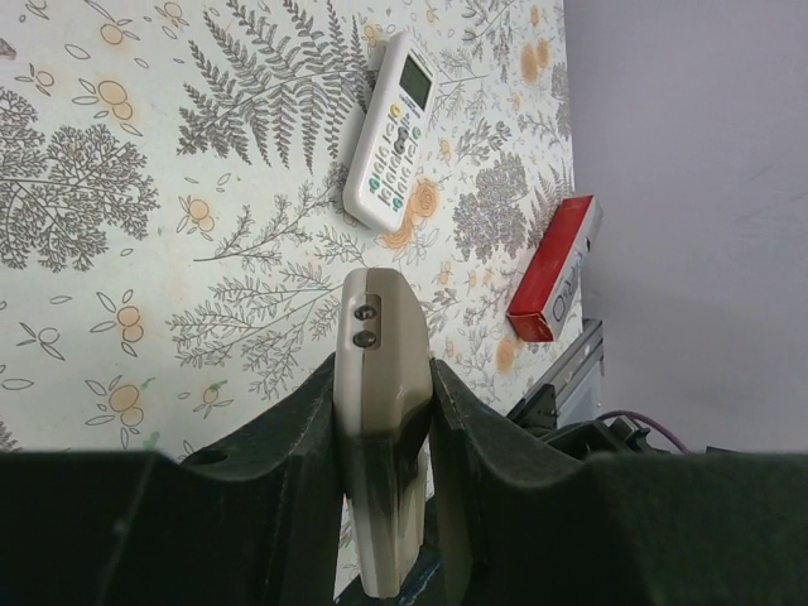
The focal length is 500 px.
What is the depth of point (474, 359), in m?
0.462
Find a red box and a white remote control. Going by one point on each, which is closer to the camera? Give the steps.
Red box: pixel (543, 299), depth ≈ 49.1 cm
White remote control: pixel (388, 148), depth ≈ 31.6 cm
Depths: 31.6 < 49.1
Closer to the camera: white remote control
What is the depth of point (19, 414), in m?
0.190
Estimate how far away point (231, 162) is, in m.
0.254
